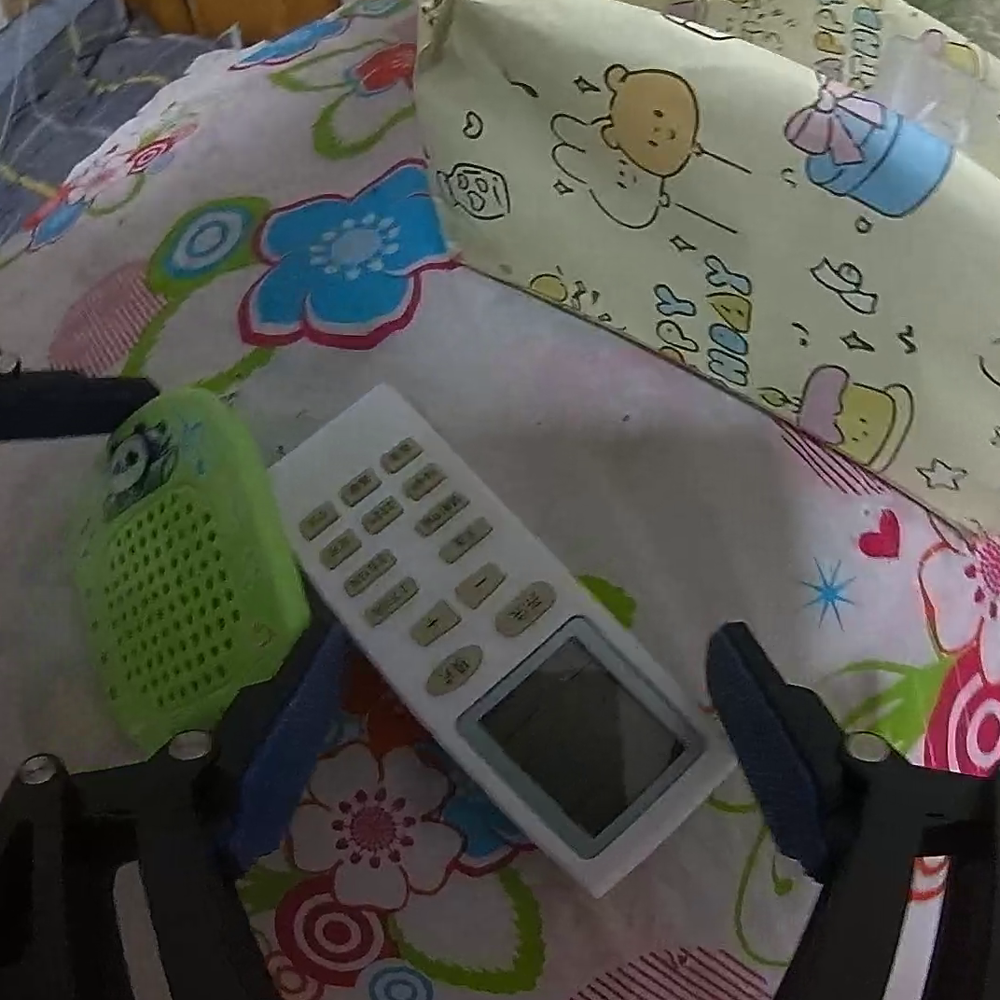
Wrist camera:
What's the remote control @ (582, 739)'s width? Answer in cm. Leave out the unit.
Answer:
4.4
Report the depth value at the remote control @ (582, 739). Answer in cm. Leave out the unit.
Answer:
10.7
